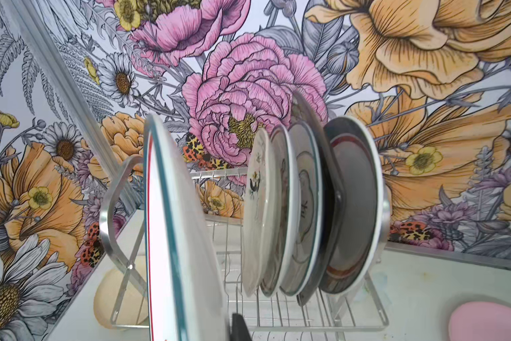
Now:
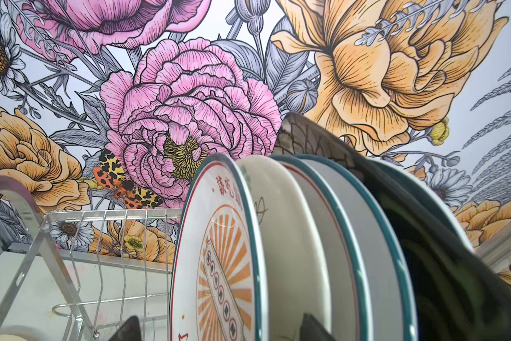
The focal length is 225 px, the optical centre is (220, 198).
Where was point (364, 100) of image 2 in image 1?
[414, 46]
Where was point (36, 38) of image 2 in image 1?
[142, 65]
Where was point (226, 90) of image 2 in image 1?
[271, 69]
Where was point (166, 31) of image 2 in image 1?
[220, 36]
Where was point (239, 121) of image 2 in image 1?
[286, 92]
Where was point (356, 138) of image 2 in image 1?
[411, 86]
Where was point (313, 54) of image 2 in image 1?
[348, 16]
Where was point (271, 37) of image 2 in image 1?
[305, 15]
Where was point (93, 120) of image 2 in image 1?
[179, 112]
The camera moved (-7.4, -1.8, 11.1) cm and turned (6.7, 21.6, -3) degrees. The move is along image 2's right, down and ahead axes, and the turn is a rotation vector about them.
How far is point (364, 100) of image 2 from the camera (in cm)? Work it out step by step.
In image 1: (414, 46)
Lens distortion: small, but non-square pixels can throw off triangulation
Depth ~ 36.9 cm
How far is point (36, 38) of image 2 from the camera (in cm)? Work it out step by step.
In image 1: (142, 65)
Lens distortion: small, but non-square pixels can throw off triangulation
Depth ~ 34.4 cm
